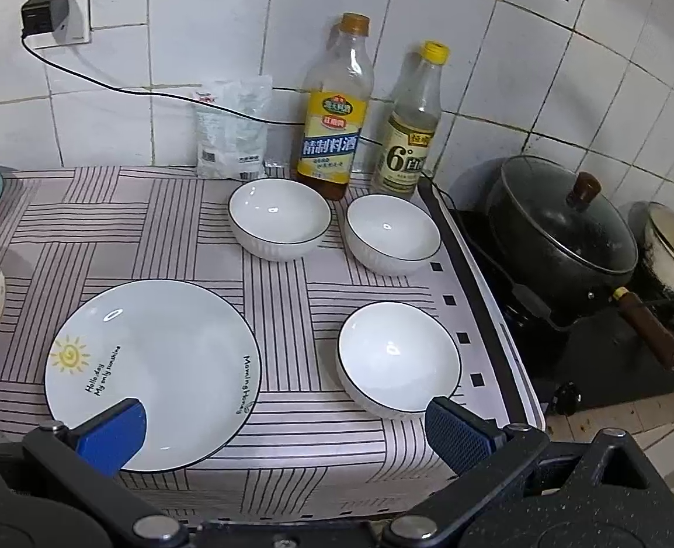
<question>Based on this photo, what's the distance between the surface at 265,266 and the surface at 491,45? Roughly is fine.</question>
<answer>46 cm</answer>
<question>Compare the surface at 249,447 with the surface at 306,226: which one is closer to the camera?</question>
<answer>The surface at 249,447</answer>
<question>Can you tell if the surface at 84,351 is closer to the camera than the surface at 603,409?</question>
<answer>Yes</answer>
